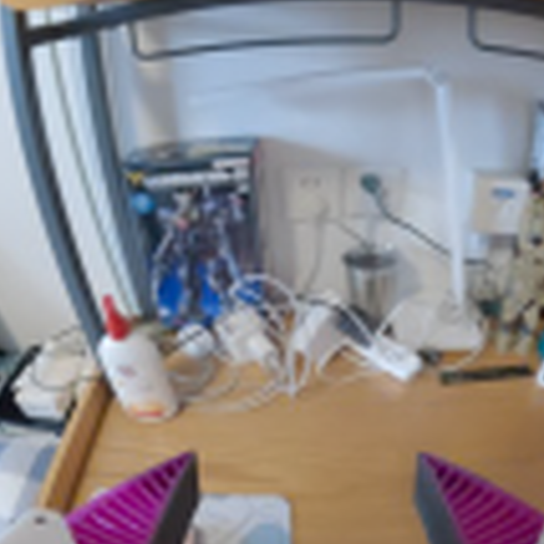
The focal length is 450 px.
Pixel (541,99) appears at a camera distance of 55.2 cm.
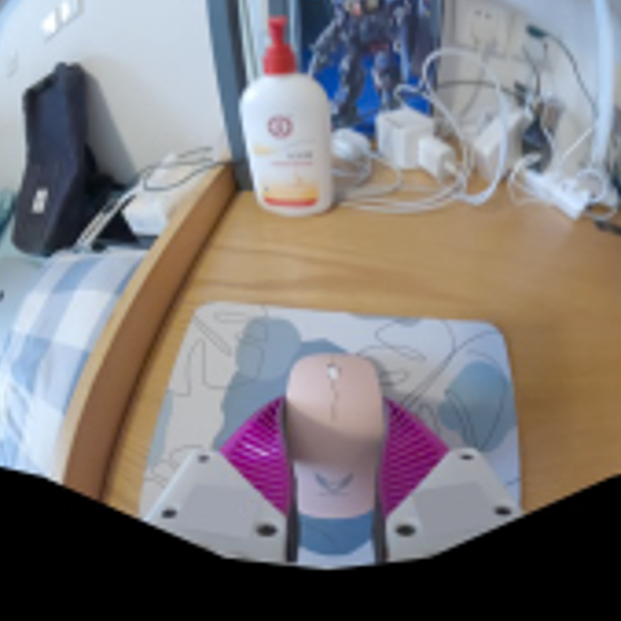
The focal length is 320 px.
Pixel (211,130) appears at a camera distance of 54.3 cm.
